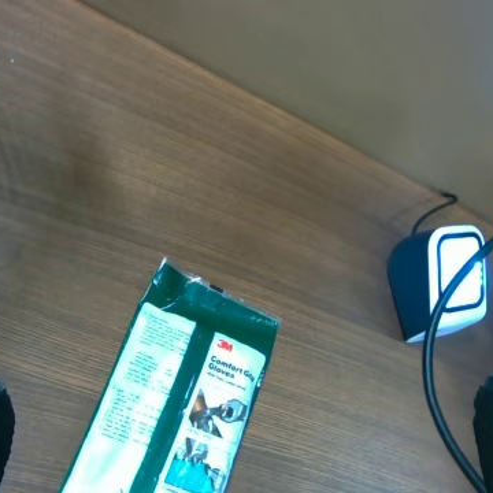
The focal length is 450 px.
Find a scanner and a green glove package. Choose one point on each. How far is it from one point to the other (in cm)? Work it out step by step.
Scanner: pixel (410, 281), depth ≈ 49.7 cm
Green glove package: pixel (182, 403), depth ≈ 39.0 cm
Offset across the image ≈ 25.9 cm
Depth offset = 49.7 - 39.0 = 10.7 cm
Total distance = √(offset across the image² + depth offset²) = √(25.9² + 10.7²) = 28.0 cm
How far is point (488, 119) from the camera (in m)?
0.50
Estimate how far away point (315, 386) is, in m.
0.46
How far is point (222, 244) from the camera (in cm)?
46.8
